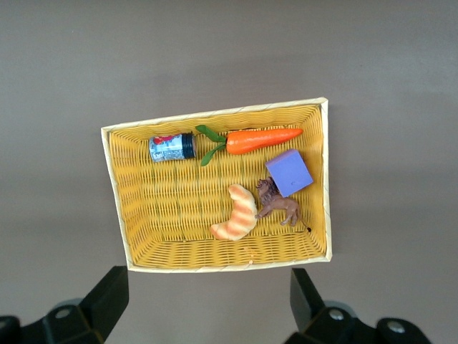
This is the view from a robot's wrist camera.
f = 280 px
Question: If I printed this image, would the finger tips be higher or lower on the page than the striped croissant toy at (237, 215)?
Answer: In the image, the finger tips appear lower than the striped croissant toy at (237, 215).

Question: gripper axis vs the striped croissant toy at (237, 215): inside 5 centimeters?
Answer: No.

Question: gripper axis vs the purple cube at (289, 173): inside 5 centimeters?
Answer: No.

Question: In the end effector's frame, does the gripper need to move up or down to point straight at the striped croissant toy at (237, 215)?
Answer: In the gripper frame, pointing straight at the striped croissant toy at (237, 215) requires the gripper to move down.

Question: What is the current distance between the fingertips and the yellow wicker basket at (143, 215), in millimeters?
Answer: The distance from the fingertips to the yellow wicker basket at (143, 215) is 440 millimeters.

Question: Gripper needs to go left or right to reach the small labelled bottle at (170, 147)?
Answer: For alignment with the small labelled bottle at (170, 147), the direction of travel is left.

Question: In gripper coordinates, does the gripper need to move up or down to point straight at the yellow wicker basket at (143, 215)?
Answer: To aim directly at the yellow wicker basket at (143, 215), the end effector must shift, in its own frame, down.

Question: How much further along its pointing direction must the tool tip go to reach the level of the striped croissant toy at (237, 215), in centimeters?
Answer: Along the tool axis, the striped croissant toy at (237, 215) sits beyond the tool tip by 36.3 centimeters.

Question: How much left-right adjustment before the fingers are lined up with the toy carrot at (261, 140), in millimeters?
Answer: To line the gripper up with the toy carrot at (261, 140), it needs to move 70 millimeters right.

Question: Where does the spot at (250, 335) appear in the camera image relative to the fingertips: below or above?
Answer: In the camera image, the spot at (250, 335) is below the fingertips.

